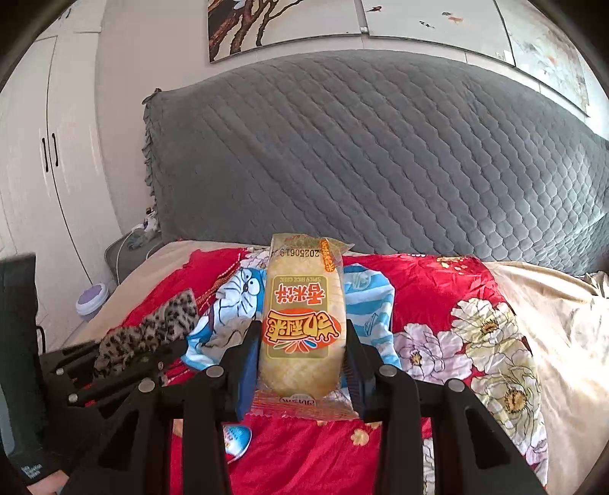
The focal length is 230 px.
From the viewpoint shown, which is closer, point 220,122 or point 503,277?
point 503,277

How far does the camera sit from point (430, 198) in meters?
0.522

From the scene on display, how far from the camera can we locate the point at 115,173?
3.496 feet

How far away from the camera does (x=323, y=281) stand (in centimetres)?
11.1

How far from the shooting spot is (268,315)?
0.105 metres

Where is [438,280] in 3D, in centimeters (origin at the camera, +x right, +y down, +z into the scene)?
(27.5, 2.9, 41.7)

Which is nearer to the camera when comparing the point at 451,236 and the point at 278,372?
the point at 278,372

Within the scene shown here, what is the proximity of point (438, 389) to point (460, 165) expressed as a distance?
24.09 inches

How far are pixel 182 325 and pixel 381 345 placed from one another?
23.8 centimetres

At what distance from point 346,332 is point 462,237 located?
608 mm

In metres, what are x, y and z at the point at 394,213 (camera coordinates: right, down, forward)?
(0.239, -0.137, 0.565)

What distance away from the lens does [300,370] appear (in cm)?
9.0

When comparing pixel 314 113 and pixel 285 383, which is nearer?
pixel 285 383

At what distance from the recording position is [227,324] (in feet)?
1.192

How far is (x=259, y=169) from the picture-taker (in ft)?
2.004

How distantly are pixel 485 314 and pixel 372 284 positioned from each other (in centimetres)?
22.5

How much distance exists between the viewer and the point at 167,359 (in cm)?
13.9
